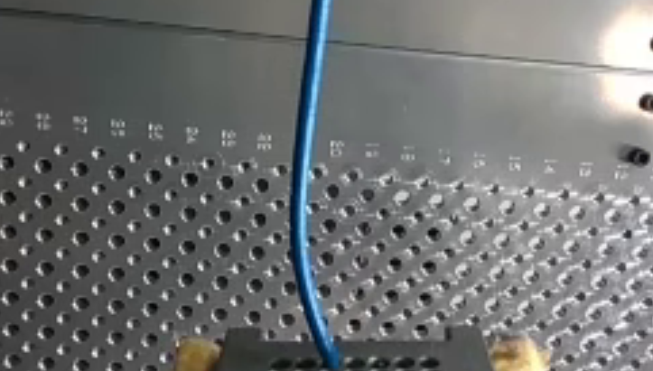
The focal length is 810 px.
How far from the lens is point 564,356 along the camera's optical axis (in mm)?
482

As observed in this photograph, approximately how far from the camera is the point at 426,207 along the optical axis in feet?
1.509

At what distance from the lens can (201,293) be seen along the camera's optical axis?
47.6cm

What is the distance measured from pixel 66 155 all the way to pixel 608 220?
306 mm

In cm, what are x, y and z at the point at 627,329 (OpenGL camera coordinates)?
(17.9, -8.5, -47.7)

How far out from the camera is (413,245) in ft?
1.539

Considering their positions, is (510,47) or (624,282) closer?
(510,47)

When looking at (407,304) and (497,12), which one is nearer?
(497,12)

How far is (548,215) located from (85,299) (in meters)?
0.272

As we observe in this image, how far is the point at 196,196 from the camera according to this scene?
0.460 meters

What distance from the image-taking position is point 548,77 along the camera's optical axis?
44.2cm

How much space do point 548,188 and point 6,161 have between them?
302mm

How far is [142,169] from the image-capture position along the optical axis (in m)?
0.457

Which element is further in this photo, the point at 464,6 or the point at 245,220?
the point at 245,220

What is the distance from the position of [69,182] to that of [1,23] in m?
0.089

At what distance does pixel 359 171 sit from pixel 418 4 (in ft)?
0.310

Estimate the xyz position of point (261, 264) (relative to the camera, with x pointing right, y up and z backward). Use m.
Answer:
(-0.038, -0.045, -0.469)

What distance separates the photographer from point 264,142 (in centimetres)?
45.3

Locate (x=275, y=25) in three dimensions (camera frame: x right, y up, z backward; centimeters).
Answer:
(-2.7, 8.4, -43.8)

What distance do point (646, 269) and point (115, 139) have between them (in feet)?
1.019

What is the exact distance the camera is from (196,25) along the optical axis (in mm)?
438
